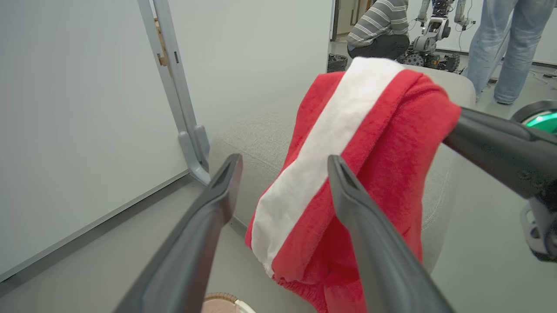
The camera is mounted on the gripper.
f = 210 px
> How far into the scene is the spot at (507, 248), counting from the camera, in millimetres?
624 mm
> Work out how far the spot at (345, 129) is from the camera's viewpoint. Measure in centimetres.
11.3 cm
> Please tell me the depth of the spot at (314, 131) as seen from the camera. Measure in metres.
0.122 m
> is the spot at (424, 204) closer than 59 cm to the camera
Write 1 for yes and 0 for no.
1
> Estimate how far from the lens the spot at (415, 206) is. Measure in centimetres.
11.2 cm
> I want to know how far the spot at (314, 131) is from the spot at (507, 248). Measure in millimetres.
912 mm
